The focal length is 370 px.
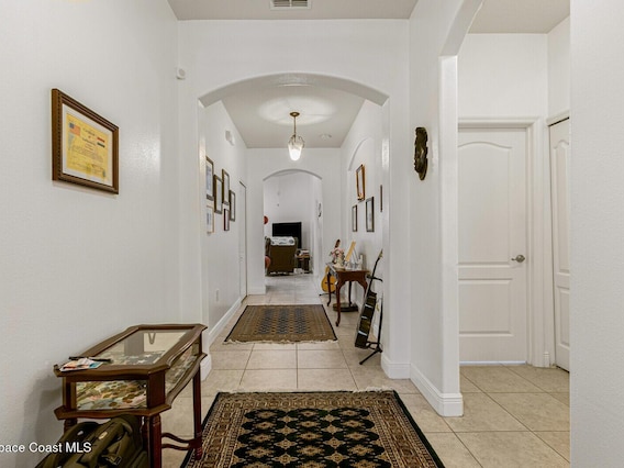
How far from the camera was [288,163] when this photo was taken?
738 cm

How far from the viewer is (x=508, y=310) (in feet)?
11.7

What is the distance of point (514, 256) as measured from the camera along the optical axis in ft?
11.6

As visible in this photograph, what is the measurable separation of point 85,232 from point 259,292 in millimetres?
6103

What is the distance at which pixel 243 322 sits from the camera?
5.16m

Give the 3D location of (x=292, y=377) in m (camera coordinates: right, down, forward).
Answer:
(-0.17, 1.21, 3.14)

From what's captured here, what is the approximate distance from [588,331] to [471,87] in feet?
8.91

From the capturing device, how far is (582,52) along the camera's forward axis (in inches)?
54.4

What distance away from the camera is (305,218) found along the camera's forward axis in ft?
45.8

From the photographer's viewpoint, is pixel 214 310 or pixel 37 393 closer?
pixel 37 393

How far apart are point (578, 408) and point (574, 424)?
0.09m

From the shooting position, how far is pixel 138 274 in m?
2.22

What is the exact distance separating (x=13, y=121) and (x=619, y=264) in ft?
6.75

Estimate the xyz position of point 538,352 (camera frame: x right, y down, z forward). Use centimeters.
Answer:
(207, 108, 350)

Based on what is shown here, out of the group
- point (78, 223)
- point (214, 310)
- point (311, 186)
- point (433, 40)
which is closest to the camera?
point (78, 223)

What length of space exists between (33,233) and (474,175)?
340 cm

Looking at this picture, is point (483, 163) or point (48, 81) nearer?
point (48, 81)

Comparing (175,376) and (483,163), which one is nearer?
(175,376)

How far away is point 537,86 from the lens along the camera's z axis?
136 inches

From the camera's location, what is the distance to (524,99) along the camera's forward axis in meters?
3.46

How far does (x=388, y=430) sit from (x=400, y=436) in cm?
9

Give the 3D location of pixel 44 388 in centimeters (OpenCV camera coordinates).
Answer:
(-101, 58, 136)

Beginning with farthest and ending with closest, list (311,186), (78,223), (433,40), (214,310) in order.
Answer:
1. (311,186)
2. (214,310)
3. (433,40)
4. (78,223)
